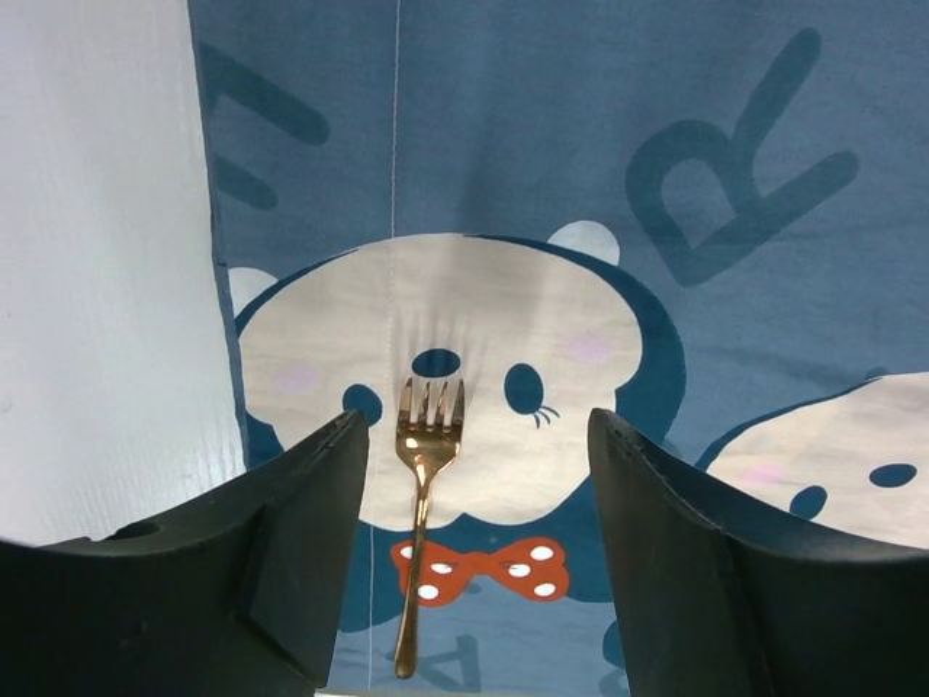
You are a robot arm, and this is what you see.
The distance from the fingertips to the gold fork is six centimetres.
